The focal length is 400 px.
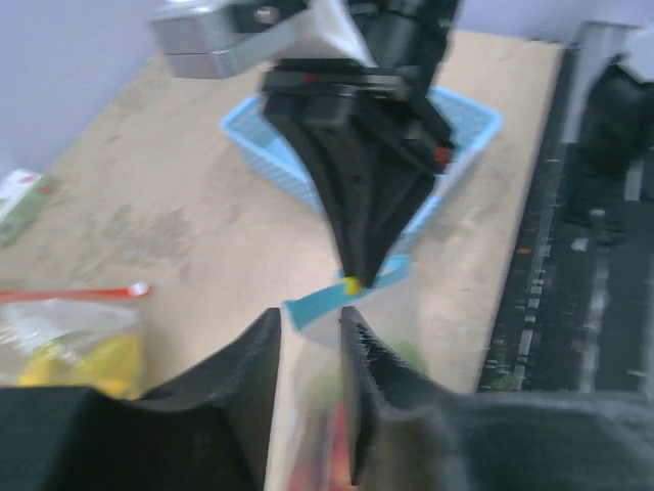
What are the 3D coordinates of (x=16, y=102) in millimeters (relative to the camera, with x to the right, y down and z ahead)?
(-464, -215, 578)

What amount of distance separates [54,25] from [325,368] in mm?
647

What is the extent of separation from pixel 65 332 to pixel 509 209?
0.508 meters

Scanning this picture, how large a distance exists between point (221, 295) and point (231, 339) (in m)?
0.059

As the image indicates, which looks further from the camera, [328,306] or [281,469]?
[281,469]

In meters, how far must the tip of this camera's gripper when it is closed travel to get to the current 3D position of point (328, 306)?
0.076

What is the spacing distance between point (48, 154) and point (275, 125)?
62.6 centimetres

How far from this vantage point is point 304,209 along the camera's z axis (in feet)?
1.763

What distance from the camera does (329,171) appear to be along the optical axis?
0.209 meters

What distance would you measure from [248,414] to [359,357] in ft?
0.093

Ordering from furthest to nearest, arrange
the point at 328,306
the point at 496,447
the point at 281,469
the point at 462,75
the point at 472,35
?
the point at 472,35
the point at 462,75
the point at 281,469
the point at 328,306
the point at 496,447

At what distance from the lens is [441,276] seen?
468mm

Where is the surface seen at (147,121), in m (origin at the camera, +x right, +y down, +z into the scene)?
(-0.309, -0.214, 0.661)

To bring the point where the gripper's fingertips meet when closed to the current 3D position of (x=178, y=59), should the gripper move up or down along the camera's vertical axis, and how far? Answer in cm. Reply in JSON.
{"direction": "up", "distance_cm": 9.6}

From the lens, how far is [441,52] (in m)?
0.201

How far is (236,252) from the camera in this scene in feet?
1.693

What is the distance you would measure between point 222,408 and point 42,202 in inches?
26.89

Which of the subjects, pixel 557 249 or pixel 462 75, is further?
pixel 462 75

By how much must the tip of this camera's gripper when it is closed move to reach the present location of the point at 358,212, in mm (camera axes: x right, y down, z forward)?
(22, -44, 64)

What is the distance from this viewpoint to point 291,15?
0.451 feet

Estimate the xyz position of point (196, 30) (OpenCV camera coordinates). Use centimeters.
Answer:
(-4.5, -7.2, 13.0)

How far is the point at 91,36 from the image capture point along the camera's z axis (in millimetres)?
649

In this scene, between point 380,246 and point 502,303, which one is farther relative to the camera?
point 502,303

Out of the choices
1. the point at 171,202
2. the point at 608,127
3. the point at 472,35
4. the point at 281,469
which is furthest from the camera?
the point at 472,35

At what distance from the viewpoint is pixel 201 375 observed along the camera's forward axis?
8.4 centimetres

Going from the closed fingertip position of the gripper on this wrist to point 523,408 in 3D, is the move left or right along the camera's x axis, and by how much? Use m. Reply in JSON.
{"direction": "right", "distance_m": 0.024}

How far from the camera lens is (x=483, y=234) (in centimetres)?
48.9
